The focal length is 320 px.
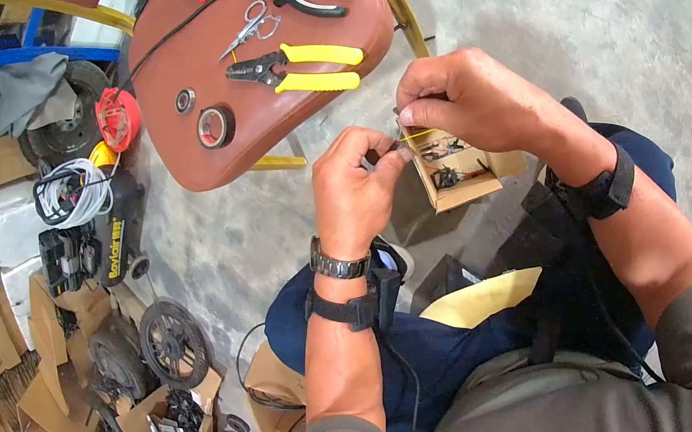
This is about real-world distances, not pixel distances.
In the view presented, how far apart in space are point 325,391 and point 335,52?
0.36m

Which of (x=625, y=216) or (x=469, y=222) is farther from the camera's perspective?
(x=469, y=222)

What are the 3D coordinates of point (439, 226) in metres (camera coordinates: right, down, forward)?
(0.235, 0.026, 0.775)

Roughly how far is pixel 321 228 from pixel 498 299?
36.7 cm

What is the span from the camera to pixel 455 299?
0.54 m

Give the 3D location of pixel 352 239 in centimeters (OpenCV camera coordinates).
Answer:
(0.6, 2.1, 29.0)

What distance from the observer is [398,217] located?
81.9 centimetres

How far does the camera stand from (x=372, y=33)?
0.965ft

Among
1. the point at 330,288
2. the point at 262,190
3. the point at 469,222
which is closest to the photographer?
the point at 330,288

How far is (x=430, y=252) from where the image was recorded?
807mm

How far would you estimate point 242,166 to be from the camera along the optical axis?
416mm

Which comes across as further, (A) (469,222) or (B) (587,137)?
(A) (469,222)

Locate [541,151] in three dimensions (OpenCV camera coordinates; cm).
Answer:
(14.3, -5.0, 20.0)

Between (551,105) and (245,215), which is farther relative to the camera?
(245,215)

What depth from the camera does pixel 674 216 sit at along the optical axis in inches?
6.13

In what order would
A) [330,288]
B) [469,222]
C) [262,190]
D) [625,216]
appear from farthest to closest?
[262,190] → [469,222] → [330,288] → [625,216]

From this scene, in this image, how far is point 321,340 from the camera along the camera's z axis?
1.046 ft

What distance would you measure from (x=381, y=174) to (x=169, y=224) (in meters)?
1.08

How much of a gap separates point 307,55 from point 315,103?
61mm

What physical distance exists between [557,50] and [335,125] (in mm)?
604

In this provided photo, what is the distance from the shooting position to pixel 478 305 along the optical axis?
50.8 centimetres

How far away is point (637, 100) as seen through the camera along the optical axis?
0.51m

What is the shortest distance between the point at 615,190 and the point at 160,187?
1.29 metres
